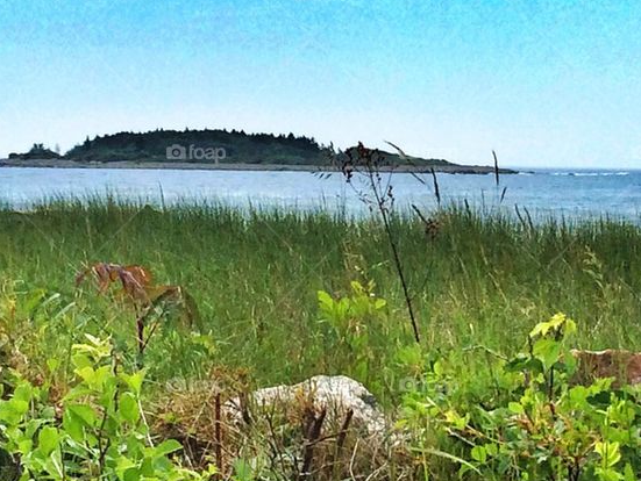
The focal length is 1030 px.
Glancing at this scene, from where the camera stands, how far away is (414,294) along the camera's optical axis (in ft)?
20.1

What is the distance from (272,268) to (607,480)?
5.43 meters

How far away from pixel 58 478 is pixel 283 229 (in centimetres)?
896

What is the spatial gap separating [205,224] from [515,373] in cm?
913

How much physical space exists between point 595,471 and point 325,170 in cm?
373

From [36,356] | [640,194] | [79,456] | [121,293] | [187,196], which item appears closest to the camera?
[79,456]

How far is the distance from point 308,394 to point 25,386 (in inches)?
44.0

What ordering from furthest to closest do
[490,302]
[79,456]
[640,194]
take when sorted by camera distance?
1. [640,194]
2. [490,302]
3. [79,456]

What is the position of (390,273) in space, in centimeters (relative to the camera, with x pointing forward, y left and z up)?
(718, -49, -23)

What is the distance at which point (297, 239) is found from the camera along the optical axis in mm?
10424

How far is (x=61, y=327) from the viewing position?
4.71 meters

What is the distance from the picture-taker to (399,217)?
1128 centimetres

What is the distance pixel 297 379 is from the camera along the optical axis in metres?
4.37

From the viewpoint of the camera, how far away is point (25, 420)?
9.16ft

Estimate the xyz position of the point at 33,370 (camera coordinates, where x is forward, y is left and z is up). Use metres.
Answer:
(4.06, 1.10, -0.50)

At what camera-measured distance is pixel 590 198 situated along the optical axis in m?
68.7

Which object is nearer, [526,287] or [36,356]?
[36,356]

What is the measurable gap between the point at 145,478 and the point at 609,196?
240ft

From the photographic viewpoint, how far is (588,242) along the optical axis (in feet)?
33.3

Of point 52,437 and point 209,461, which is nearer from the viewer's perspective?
point 52,437

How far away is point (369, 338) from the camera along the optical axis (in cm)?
459

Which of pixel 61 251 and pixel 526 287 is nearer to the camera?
pixel 526 287

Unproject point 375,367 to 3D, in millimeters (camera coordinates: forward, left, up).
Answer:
(4290, -230, -532)
